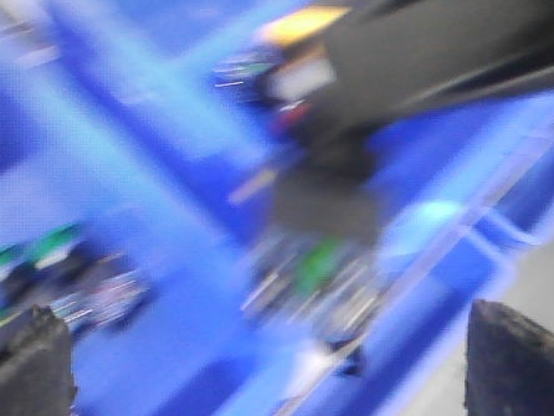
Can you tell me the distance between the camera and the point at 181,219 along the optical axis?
0.920ft

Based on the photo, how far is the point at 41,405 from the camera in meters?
0.090

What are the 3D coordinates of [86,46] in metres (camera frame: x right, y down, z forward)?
(-0.112, -0.095, 0.357)

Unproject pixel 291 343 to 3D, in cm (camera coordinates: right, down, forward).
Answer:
(0.6, 5.9, 26.5)

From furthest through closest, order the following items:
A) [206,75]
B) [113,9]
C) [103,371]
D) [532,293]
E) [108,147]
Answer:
[532,293] > [206,75] > [113,9] > [103,371] > [108,147]

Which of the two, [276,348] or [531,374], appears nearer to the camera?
[531,374]

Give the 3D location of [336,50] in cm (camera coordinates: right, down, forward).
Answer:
(1.3, -3.5, 13.7)

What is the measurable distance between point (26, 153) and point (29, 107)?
11.3 cm

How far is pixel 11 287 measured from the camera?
1.278ft

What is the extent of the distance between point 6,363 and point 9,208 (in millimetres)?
396

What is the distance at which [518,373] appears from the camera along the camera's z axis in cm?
8.9

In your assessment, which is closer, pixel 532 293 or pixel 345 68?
pixel 345 68

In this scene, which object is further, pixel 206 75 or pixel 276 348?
pixel 206 75

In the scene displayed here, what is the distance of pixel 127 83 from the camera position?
13.50 inches

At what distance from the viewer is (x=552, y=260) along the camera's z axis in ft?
4.313

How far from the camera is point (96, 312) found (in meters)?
0.388

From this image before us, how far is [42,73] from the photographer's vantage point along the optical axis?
31.0 centimetres

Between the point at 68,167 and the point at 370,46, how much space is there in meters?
0.271

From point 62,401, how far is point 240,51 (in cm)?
47.2

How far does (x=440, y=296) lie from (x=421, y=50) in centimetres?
93.1

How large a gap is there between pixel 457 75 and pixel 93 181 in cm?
25.2

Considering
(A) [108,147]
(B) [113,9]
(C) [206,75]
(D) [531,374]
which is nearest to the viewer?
(D) [531,374]

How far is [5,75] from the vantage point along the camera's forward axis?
1.072 feet
